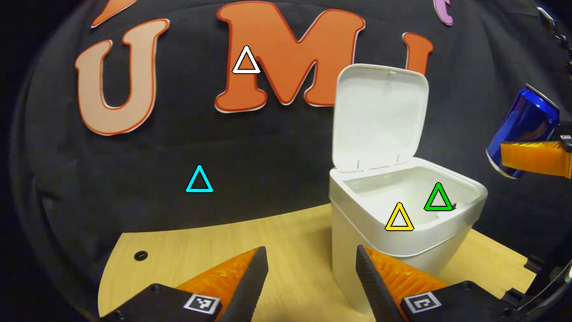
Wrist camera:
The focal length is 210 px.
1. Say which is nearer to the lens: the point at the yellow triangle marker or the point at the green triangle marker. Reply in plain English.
The point at the green triangle marker, I think.
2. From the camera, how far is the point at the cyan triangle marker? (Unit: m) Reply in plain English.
About 0.489 m from the camera.
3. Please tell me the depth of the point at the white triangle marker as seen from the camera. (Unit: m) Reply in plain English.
About 0.388 m.
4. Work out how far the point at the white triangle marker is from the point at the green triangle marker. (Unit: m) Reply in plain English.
Looks like 0.504 m.
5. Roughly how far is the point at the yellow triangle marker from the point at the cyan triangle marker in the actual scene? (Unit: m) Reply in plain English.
Close to 0.497 m.
